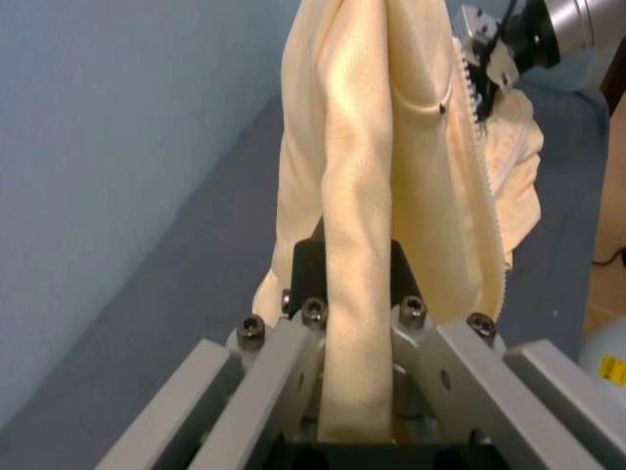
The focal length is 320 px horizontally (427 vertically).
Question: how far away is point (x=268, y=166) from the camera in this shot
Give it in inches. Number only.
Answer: 24.4

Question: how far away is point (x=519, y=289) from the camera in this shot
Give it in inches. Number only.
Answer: 16.3

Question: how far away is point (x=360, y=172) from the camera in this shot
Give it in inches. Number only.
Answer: 3.9

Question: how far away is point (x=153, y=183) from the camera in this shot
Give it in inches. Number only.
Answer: 21.4

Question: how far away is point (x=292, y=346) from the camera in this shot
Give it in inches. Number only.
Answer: 3.2

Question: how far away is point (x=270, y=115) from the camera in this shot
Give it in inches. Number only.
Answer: 27.8

